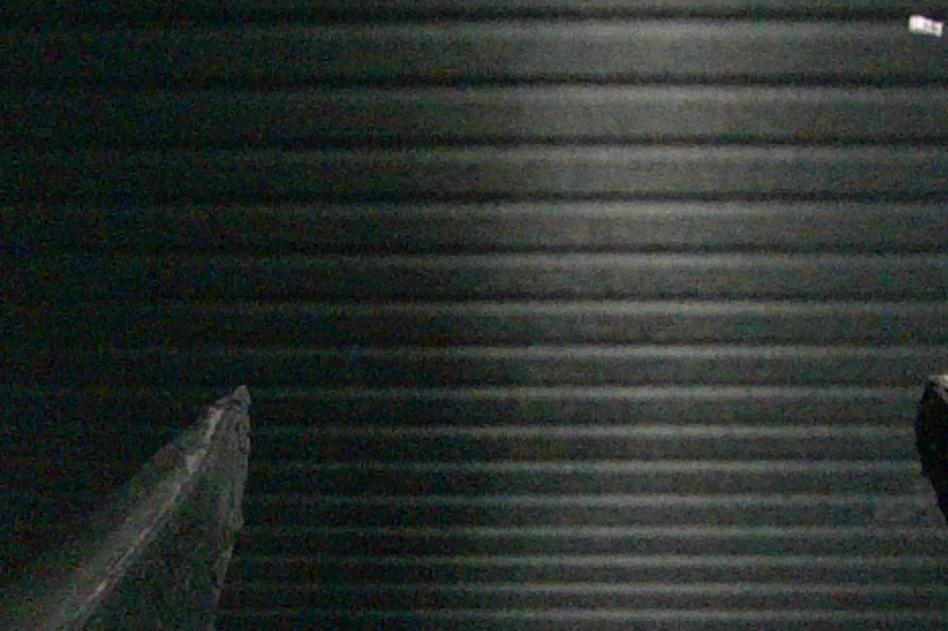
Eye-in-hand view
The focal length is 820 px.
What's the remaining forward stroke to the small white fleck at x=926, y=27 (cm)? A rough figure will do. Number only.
20
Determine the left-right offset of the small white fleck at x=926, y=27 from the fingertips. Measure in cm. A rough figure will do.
right by 13
